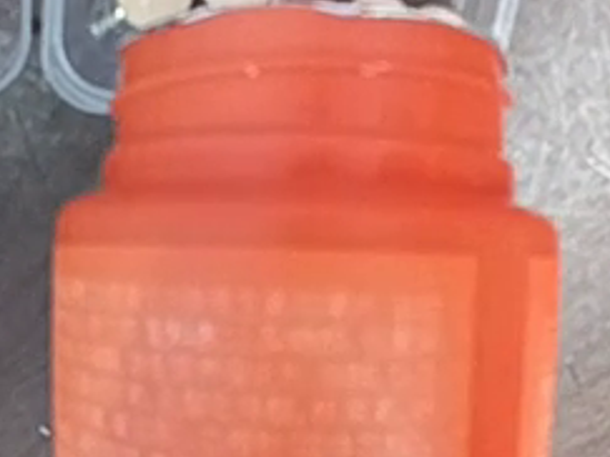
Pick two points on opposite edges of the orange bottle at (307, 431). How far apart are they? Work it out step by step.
Real span ≈ 4.6 cm
Edge pixels: (53, 431), (551, 431)
Span in the image = 551 − 53 = 498 px
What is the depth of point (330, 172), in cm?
6.7
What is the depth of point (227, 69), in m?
0.069
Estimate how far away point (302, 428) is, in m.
0.064
